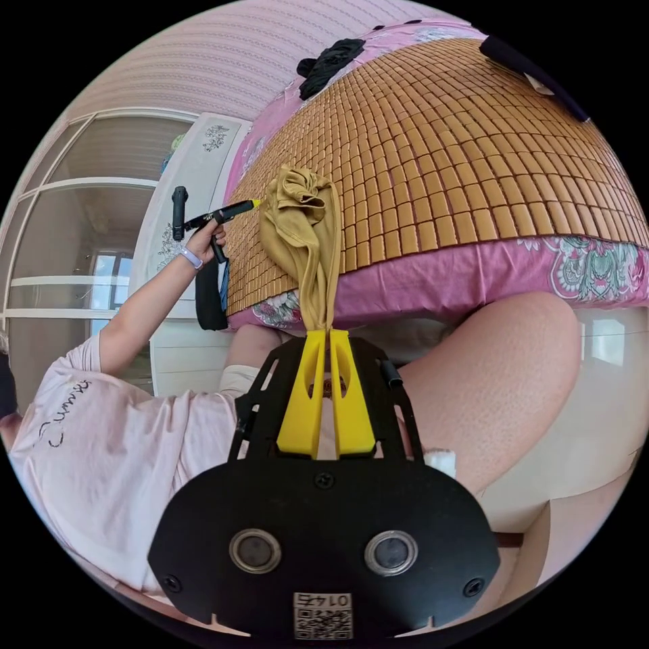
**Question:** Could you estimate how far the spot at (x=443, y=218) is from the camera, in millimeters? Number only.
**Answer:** 182

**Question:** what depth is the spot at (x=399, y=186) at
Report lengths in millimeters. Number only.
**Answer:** 221

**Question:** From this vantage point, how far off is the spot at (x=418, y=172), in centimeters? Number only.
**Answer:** 19.9

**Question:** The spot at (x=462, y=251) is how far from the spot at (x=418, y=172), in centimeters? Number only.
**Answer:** 14.3

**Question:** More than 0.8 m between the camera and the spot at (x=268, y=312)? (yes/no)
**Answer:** no

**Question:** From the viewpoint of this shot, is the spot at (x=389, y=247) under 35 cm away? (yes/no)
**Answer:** yes

